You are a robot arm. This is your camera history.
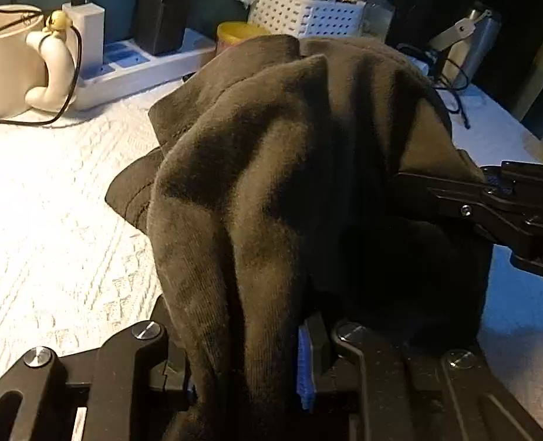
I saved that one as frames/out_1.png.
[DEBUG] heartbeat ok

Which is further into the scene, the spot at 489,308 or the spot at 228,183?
spot at 489,308
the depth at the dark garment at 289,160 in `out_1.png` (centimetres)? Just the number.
9
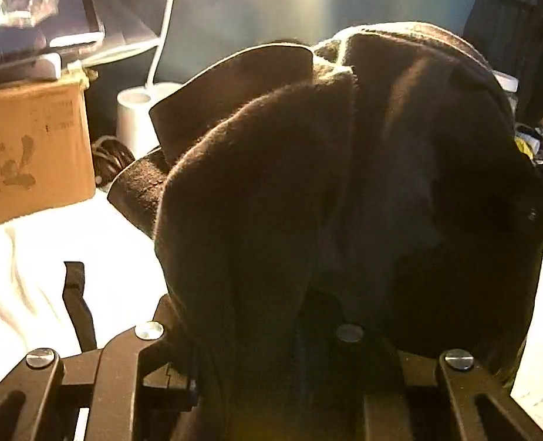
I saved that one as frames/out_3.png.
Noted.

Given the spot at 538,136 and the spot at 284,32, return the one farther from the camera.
spot at 538,136
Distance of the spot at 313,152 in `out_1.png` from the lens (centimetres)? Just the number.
9
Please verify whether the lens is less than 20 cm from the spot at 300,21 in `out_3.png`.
No
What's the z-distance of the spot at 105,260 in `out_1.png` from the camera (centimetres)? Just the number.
20
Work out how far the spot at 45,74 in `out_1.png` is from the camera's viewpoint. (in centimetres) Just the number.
26
